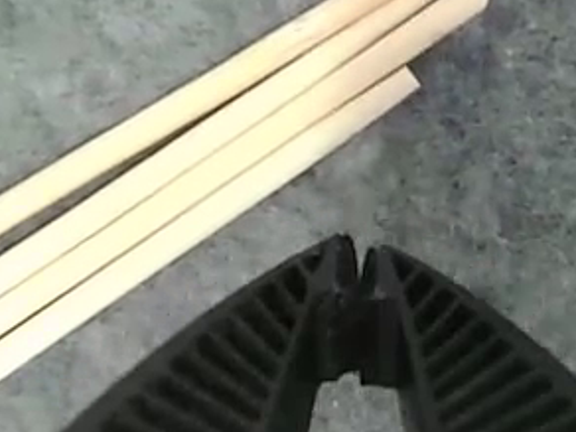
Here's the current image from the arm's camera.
**Which sits closer to the camera, the surface at <478, 294> or the surface at <419, 405>, in this frame?**
The surface at <419, 405>.

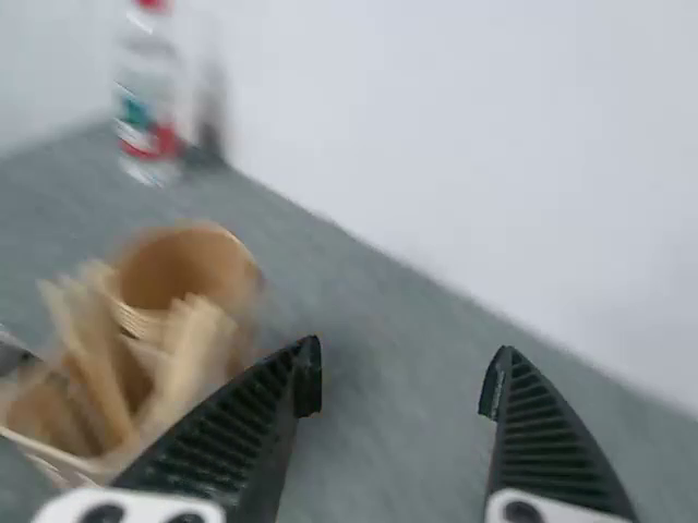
**Which sits closer to the camera, the surface at <532, 477> or the surface at <256, 46>, in this frame?**
The surface at <532, 477>.

